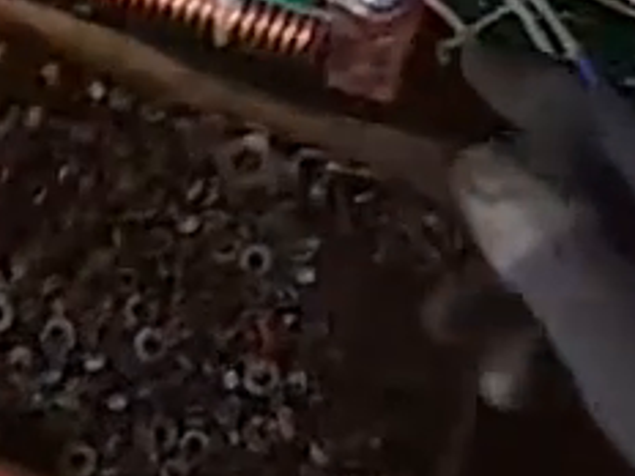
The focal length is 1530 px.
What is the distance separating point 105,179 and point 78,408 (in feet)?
0.254

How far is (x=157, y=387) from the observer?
0.502 m

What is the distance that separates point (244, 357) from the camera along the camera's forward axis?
1.649ft

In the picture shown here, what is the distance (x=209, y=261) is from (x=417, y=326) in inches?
2.85

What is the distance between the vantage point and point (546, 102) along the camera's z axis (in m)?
0.422

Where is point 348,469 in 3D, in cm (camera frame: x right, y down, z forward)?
(1.0, 7.3, 49.0)

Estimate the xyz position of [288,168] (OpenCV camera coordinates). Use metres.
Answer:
(-0.010, -0.024, 0.518)

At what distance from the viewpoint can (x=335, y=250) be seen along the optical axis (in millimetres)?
520

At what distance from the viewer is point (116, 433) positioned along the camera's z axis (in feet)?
1.623

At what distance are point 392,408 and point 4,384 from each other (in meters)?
0.127

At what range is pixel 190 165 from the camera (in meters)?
0.516

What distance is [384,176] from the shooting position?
0.521 m

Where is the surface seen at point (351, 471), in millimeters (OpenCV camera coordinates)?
(11, 74, 494)

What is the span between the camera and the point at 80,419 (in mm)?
486

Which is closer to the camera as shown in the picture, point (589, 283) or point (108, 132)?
point (589, 283)

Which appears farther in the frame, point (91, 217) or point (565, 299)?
point (91, 217)

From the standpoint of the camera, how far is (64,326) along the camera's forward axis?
49.1 centimetres

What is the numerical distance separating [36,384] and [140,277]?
0.170 feet

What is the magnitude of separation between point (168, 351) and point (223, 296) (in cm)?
2.6

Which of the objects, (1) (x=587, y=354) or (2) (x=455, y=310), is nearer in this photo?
(1) (x=587, y=354)

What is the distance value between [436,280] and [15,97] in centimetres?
15.6
